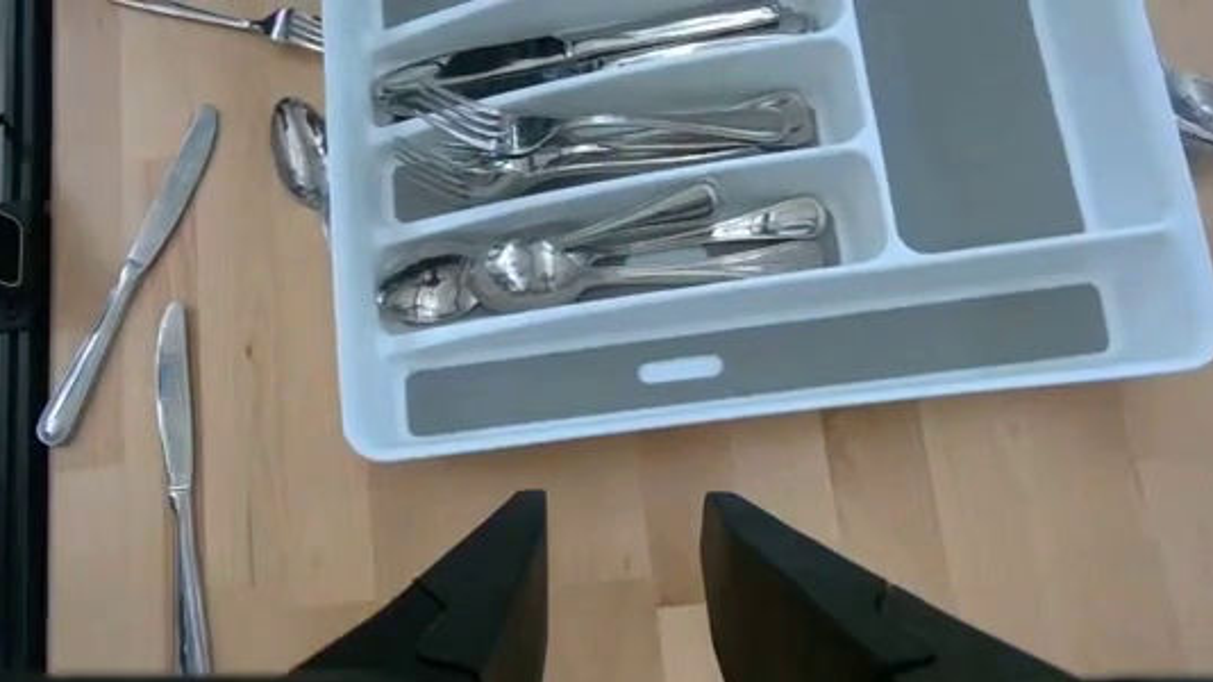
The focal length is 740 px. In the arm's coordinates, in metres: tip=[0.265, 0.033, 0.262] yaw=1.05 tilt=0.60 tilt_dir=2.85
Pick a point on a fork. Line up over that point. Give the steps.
Fork: at (498, 132)
Spot straight below the gripper: (665, 565)
Offset right in the image: about -0.080 m
Offset up in the image: about 0.225 m
Image right, in the arm's axes = (cos(yaw), sin(yaw)) = (cos(1.05), sin(1.05)) = (0.498, 0.867)
Image up, in the arm's axes = (-sin(yaw), cos(yaw)) = (-0.867, 0.498)
Move = offset right * image right + offset up * image up = -0.080 * (0.498, 0.867) + 0.225 * (-0.867, 0.498) = (-0.235, 0.043) m
Goal = tip + move = (0.265, 0.033) + (-0.235, 0.043) = (0.030, 0.076) m
Distance to move = sqrt((-0.235)^2 + 0.043^2) = 0.239 m
Lined up to begin with (within 0.02 m)? 0.239 >= 0.02, so no
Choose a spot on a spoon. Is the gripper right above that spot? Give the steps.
Spoon: at (296, 126)
Spot straight below the gripper: (665, 565)
Offset right in the image: about -0.194 m
Offset up in the image: about 0.238 m
Image right, in the arm's axes = (cos(yaw), sin(yaw)) = (cos(1.05), sin(1.05)) = (0.498, 0.867)
Image up, in the arm's axes = (-sin(yaw), cos(yaw)) = (-0.867, 0.498)
Move = offset right * image right + offset up * image up = -0.194 * (0.498, 0.867) + 0.238 * (-0.867, 0.498) = (-0.303, -0.050) m
Goal = tip + move = (0.265, 0.033) + (-0.303, -0.050) = (-0.038, -0.017) m
Distance to move = sqrt((-0.303)^2 + (-0.050)^2) = 0.307 m
Lined up (within 0.02 m)? 0.307 >= 0.02, so no
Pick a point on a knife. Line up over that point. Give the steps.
Knife: at (185, 173)
Spot straight below the gripper: (665, 565)
Offset right in the image: about -0.272 m
Offset up in the image: about 0.225 m
Image right, in the arm's axes = (cos(yaw), sin(yaw)) = (cos(1.05), sin(1.05)) = (0.498, 0.867)
Image up, in the arm's axes = (-sin(yaw), cos(yaw)) = (-0.867, 0.498)
Move = offset right * image right + offset up * image up = -0.272 * (0.498, 0.867) + 0.225 * (-0.867, 0.498) = (-0.331, -0.124) m
Goal = tip + move = (0.265, 0.033) + (-0.331, -0.124) = (-0.066, -0.091) m
Distance to move = sqrt((-0.331)^2 + (-0.124)^2) = 0.353 m
Lined up to begin with (within 0.02 m)? 0.353 >= 0.02, so no
